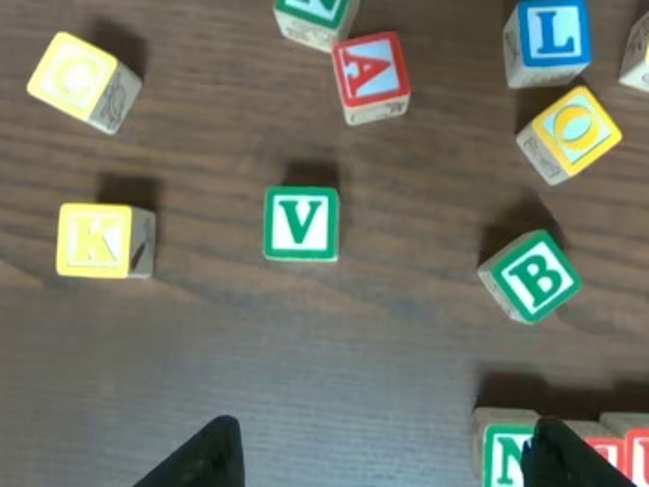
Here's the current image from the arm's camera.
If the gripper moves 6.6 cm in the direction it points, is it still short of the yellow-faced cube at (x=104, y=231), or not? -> Yes.
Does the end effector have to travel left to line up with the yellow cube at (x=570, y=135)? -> No.
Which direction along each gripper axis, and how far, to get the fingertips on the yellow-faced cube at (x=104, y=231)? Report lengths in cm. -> left 11, down 3 and forward 15
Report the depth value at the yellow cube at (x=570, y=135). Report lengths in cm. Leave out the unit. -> 26
